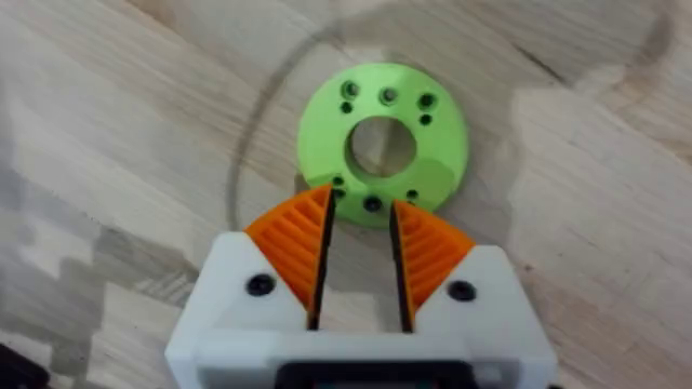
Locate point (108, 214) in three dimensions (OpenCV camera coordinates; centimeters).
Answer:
(-15.9, 1.7, 26.0)

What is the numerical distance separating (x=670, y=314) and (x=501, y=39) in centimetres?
18.9

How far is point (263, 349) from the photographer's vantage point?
0.115 meters

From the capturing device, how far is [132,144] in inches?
9.52

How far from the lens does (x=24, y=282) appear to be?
287 mm

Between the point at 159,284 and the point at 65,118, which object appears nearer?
the point at 65,118

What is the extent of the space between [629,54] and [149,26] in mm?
250

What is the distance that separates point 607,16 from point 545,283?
0.482 ft

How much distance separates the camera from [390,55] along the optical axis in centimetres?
20.7

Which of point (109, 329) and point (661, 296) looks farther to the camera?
point (109, 329)

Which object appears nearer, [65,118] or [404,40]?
[404,40]

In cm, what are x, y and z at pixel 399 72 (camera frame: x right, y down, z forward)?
(2.4, -5.6, 19.1)

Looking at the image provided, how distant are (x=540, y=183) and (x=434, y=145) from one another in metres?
0.067

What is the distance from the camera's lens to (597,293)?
233 mm

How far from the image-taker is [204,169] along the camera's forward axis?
0.241m

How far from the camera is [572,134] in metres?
0.207

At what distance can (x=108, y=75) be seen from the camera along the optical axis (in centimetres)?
23.1

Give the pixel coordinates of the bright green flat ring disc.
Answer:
[385, 143]
